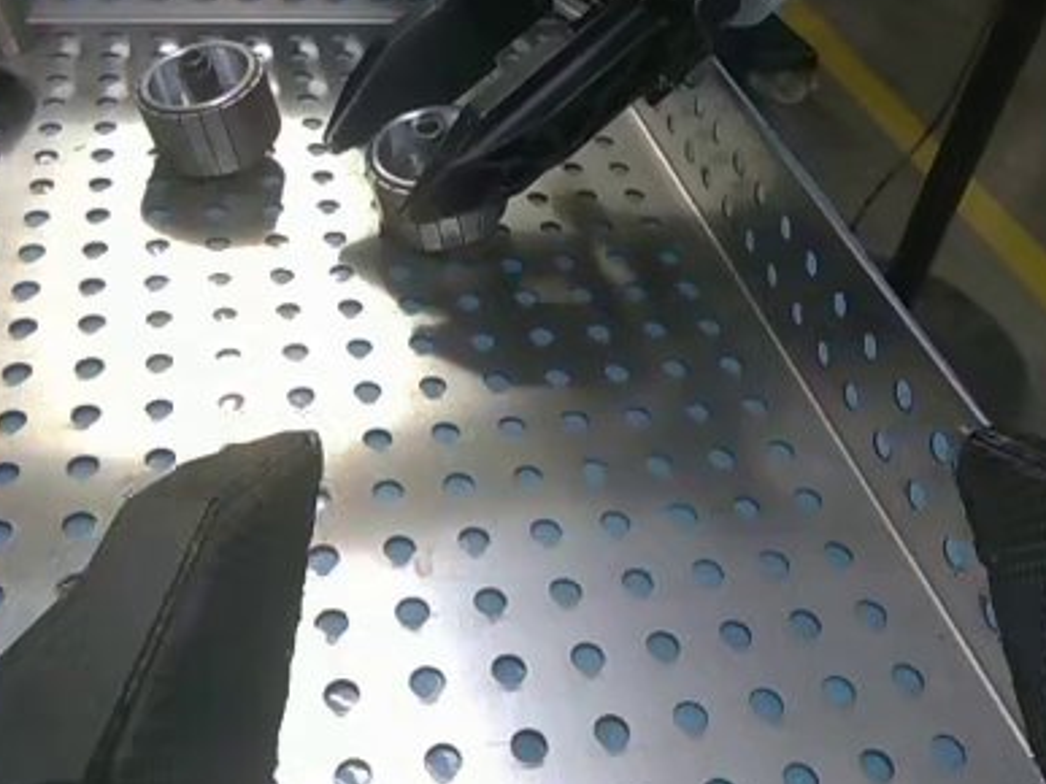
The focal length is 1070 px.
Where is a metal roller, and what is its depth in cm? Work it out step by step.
Pixel: (206, 98)
Endpoints: (188, 46), (230, 171)
Size in pixels = √((230 − 188)² + (171 − 46)²) = 132 px
Actual size ≈ 3.7 cm
Depth = focal length × actual size / size in pixels = 1070 × 3.7 / 132 = 30.0 cm
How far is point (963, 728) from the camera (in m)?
0.19
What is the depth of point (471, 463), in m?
0.23
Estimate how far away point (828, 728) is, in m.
0.19
